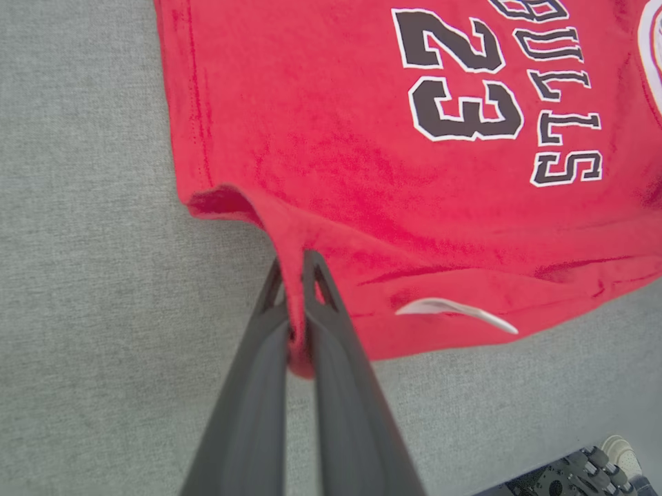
Q: Depth to the point at 173,232, please. I need it in cm. Just the number.
A: 16.6
Q: How far does the garment located at 350,173 lie from the point of view of this shot? I need it in cm. Just the number.
A: 19.5
Q: need distance the point at 152,470 to the garment located at 350,173
I need it in cm. Just the number.
A: 18.7
Q: What is the true 3D distance from the point at 167,277 to the point at 543,202? I need it in cm. Just the number.
A: 24.0
Q: i need the depth for the point at 543,202
I need it in cm. Just the number.
A: 23.3
Q: How much distance separates the camera from the point at 196,399? I need it in cm. Just the number.
A: 16.7
Q: How far is the point at 167,277 from me, looking through this camera? I need it in cm. Just the number.
A: 16.4
Q: Can you measure the point at 120,192 to the point at 173,232? I need it in cm. Just the number.
A: 3.3
